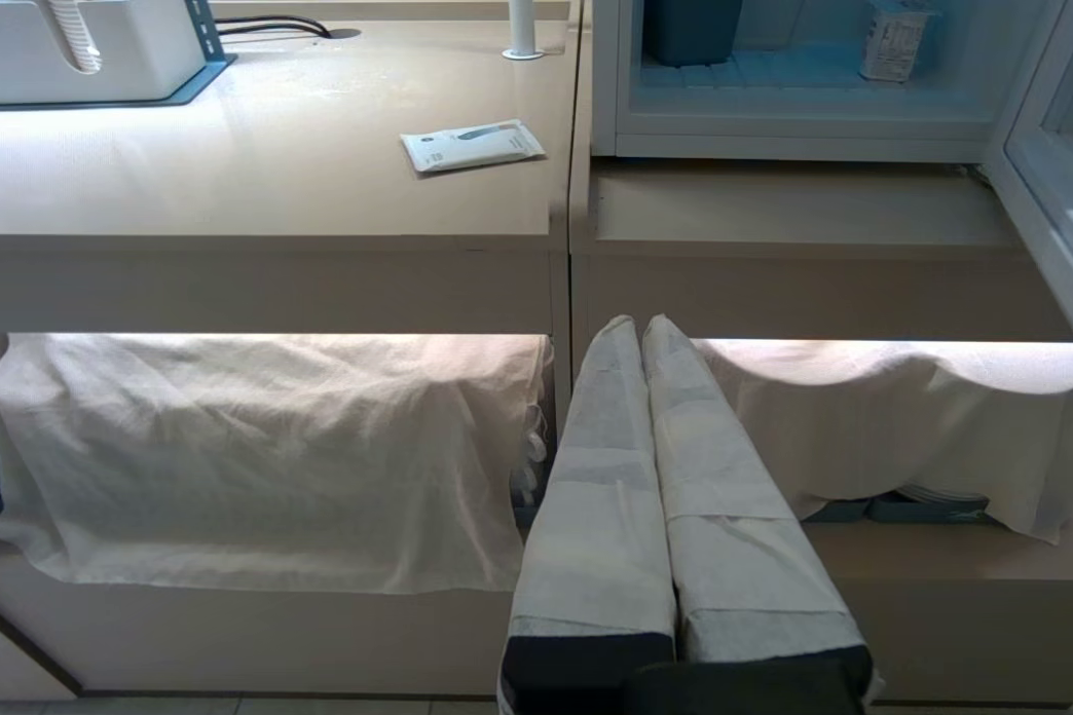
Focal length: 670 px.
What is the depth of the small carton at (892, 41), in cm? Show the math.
True size: about 4.7 cm
Opposite edges: (867, 37), (919, 46)
Size in pixels = sqrt((919 - 867)^2 + (46 - 37)^2) = 53 px
Distance = focal length * true size / size in pixels = 670 * 4.7 / 53 = 59.4 cm
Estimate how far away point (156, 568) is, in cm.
86.3
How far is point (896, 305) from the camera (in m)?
0.56
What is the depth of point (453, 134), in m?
0.67
